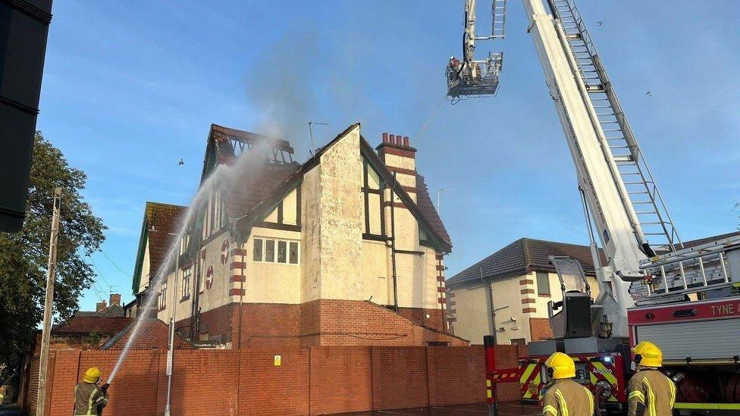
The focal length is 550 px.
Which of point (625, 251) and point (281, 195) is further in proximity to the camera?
point (281, 195)

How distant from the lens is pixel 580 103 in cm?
1263

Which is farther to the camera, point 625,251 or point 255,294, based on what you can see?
point 255,294

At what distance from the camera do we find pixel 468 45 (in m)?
17.2

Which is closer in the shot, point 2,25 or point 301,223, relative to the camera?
point 2,25

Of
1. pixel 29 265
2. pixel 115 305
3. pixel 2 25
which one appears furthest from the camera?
pixel 115 305

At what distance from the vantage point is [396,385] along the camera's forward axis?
19391 mm

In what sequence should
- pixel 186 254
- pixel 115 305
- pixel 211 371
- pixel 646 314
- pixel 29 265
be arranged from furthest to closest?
pixel 115 305 > pixel 186 254 > pixel 29 265 > pixel 211 371 > pixel 646 314

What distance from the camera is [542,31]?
13633mm

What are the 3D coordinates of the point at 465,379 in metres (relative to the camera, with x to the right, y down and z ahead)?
(3.62, 6.52, 20.80)

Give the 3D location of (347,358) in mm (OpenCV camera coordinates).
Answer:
(-772, 5183, 18859)

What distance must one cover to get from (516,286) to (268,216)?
1498 cm

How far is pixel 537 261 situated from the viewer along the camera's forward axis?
30.4 metres

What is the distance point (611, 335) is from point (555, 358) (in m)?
5.95

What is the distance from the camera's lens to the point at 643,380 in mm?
6520

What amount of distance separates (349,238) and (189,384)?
8655 millimetres

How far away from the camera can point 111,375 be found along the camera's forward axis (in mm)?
15266

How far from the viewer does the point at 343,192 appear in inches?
901

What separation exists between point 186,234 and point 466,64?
65.0ft

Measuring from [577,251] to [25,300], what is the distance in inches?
1177

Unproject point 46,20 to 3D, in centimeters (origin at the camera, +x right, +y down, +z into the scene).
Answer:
(-169, -98, 285)

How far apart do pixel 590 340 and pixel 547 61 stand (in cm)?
689

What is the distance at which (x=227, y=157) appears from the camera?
26266 millimetres
